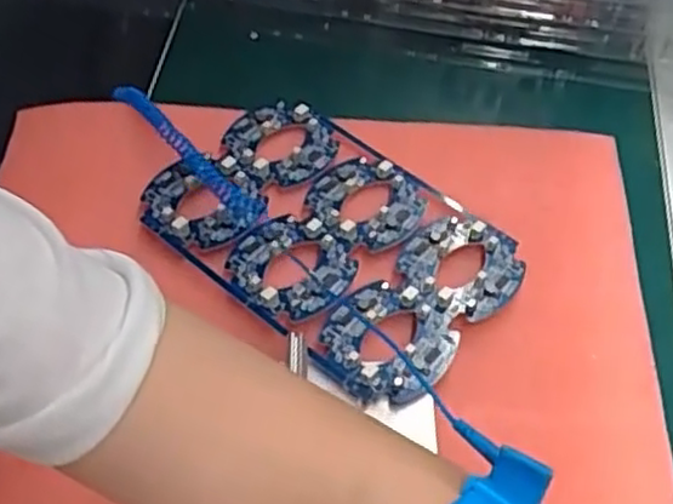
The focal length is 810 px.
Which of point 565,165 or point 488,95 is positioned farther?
point 488,95

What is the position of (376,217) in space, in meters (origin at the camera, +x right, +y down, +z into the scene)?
(0.024, -0.020, 0.475)

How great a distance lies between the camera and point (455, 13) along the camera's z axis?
0.563m

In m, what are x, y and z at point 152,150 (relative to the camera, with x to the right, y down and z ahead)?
(-0.117, -0.064, 0.516)

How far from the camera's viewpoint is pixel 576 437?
41.2cm

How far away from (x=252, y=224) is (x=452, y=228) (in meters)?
0.116

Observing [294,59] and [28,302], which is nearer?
[28,302]

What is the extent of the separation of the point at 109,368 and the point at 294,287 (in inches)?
8.49

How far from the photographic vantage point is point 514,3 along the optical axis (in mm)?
547

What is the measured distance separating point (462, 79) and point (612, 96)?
0.108m

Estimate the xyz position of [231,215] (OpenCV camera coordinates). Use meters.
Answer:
(-0.061, -0.021, 0.469)

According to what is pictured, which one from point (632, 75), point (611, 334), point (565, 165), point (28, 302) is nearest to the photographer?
point (28, 302)

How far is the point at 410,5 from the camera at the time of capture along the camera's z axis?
56.4 centimetres

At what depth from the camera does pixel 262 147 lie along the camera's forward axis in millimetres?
503

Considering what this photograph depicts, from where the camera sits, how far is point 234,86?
0.629m

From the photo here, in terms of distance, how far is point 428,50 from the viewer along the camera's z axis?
1.921 ft

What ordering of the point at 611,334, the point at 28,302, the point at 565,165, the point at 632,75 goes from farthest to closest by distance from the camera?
the point at 632,75
the point at 565,165
the point at 611,334
the point at 28,302

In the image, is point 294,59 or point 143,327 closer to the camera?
point 143,327

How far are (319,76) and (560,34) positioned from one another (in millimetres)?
177

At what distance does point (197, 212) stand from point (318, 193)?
2.89 inches

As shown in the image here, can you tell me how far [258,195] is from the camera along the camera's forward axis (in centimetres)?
48.4

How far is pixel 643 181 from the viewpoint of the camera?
533mm

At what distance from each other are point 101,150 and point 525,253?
0.275 metres
